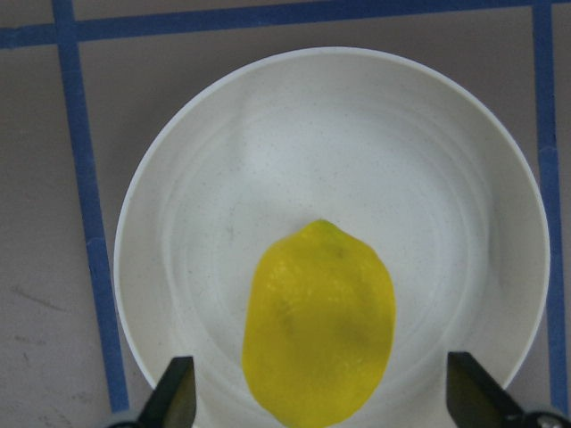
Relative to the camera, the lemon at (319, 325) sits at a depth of 15 cm.
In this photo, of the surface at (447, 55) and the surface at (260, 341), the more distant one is the surface at (447, 55).
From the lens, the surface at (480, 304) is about 21 cm away.
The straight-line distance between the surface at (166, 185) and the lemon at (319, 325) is 10 cm.
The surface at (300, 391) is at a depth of 16 cm.
